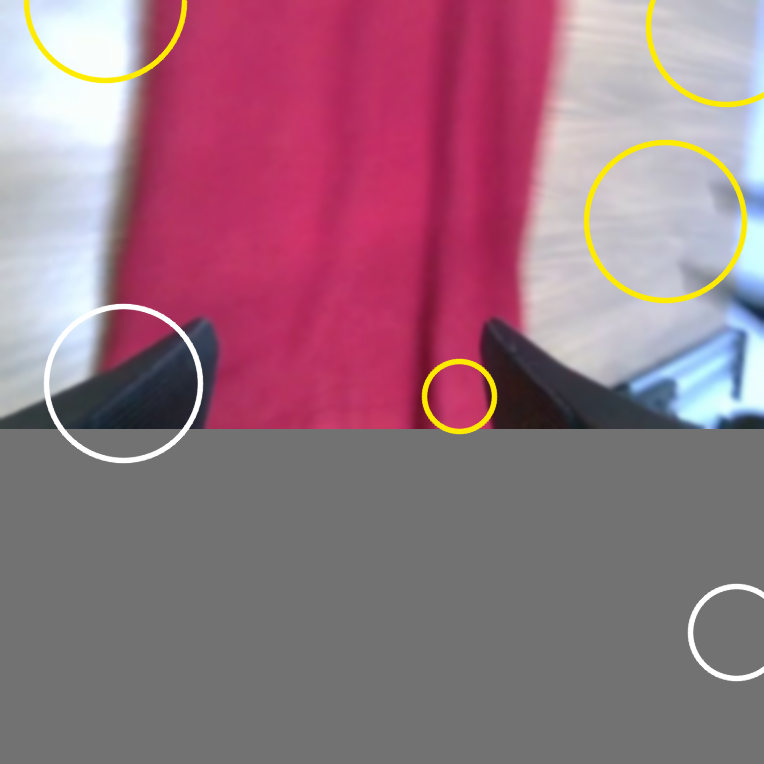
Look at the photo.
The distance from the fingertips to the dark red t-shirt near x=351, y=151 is 164 millimeters.
